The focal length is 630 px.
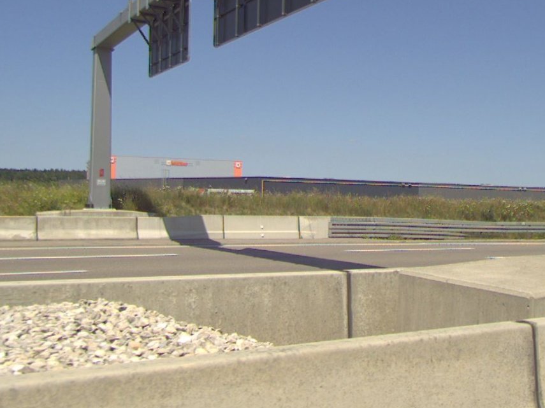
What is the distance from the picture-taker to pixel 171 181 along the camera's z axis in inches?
1119

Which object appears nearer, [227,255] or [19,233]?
[227,255]

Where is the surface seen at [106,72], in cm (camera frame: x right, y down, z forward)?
(-654, -501, 2507)

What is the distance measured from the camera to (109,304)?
4.09 m

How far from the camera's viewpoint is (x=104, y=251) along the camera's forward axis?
17189 mm

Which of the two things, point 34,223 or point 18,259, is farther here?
point 34,223

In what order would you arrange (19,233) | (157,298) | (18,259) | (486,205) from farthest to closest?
(486,205) > (19,233) > (18,259) > (157,298)

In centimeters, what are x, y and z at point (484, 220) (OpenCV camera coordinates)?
(1073, 81, 3154)

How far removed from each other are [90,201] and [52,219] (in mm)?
2804

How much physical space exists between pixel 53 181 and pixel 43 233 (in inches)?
193

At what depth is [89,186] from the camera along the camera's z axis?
81.8 feet

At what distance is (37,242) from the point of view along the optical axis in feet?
65.6

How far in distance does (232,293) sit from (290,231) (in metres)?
21.2

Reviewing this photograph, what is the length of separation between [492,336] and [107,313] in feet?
7.53

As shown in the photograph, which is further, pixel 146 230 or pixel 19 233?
pixel 146 230

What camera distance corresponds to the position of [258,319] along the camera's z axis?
18.1 feet

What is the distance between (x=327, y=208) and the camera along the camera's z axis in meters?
31.0

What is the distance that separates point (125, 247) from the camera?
18.5 metres

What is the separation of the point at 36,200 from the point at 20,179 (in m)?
1.75

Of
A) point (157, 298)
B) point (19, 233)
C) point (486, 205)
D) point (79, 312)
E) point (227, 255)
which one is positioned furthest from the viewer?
point (486, 205)

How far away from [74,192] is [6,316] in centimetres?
2298

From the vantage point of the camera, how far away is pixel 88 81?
24744 mm

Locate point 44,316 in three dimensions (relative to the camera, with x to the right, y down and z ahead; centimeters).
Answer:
(-136, 65, 378)
